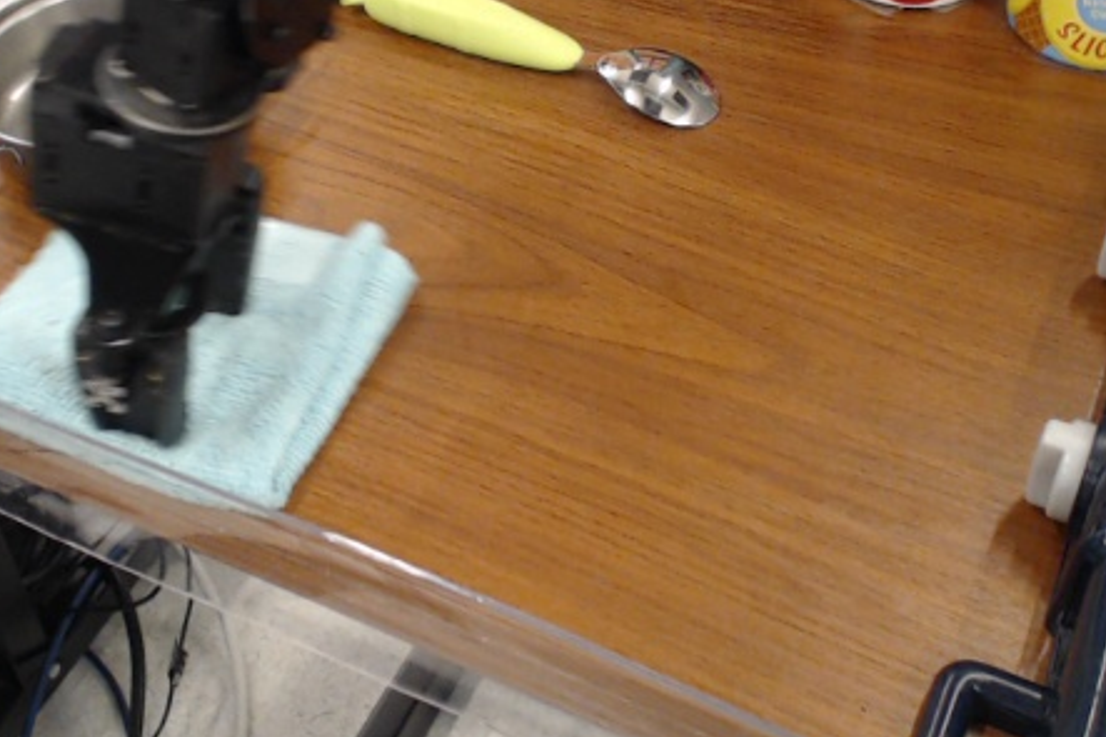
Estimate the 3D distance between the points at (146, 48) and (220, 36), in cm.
2.3
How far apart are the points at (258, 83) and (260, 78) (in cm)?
1.5
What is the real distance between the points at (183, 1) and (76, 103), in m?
0.045
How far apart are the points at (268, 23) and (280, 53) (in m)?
0.014
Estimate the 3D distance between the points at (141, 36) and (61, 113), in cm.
3.1
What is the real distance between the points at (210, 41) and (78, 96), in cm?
4.2
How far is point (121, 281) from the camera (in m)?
0.386
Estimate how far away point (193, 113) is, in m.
0.370
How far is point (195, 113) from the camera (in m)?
0.369
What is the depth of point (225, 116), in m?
0.372
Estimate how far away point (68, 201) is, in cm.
39.6
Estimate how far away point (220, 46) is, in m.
0.359
